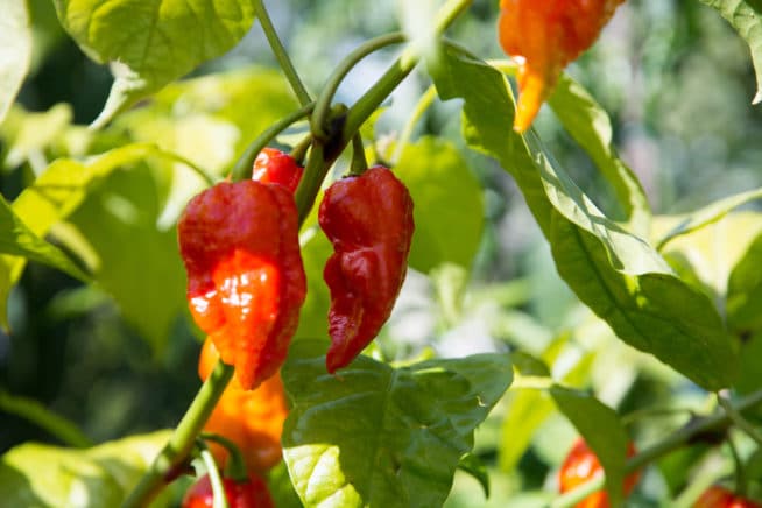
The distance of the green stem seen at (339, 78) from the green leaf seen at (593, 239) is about 0.086m.
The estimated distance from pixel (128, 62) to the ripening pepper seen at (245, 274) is 0.073m.
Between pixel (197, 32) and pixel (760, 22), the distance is 0.160m.
